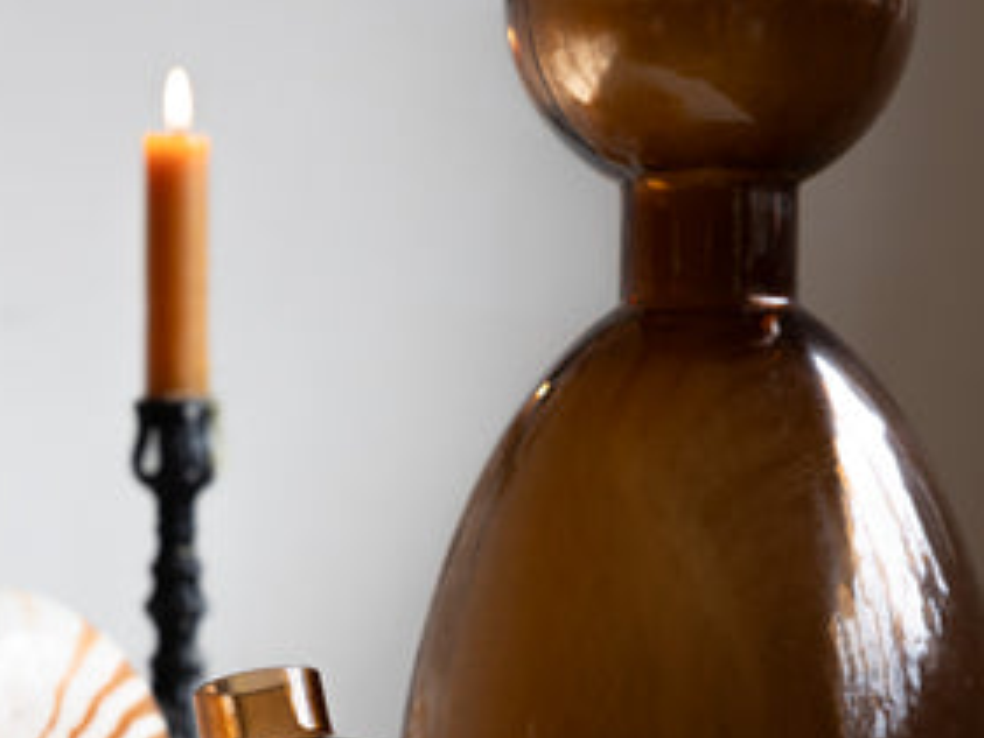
Could you tell me the width of the orange taper candle, in metres? Use a full sentence.

The breadth of the orange taper candle is about 0.021 meters.

The orange taper candle — how long is it, in metres? Use a full sentence.

At full length, the orange taper candle measures close to 0.116 meters.

need width of the neck of glass bottle at [709, 243]
[metres] Use a full sentence.

Measured across, the neck of glass bottle at [709, 243] comes to 0.047 meters.

Do you think the orange taper candle or the bowl-shaped top of bottle at [712, 43] is closer to the camera? Use a full sentence.

In this photo, of the orange taper candle and the bowl-shaped top of bottle at [712, 43], the one closer to the camera is the bowl-shaped top of bottle.

Compare the black candlestick holder with the neck of glass bottle at [709, 243]: which one is closer to the camera? Use a full sentence.

For the black candlestick holder versus the neck of glass bottle at [709, 243], closer to the camera is the neck of glass bottle.

